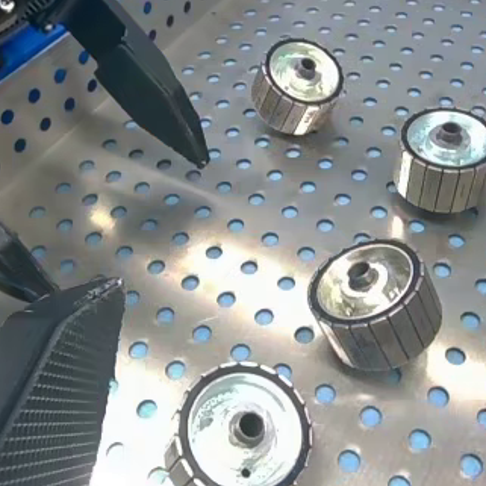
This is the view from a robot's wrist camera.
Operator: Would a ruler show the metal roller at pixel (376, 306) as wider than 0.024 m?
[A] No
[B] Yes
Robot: B
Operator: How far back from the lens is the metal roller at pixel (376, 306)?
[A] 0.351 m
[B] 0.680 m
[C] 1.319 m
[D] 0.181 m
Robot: D
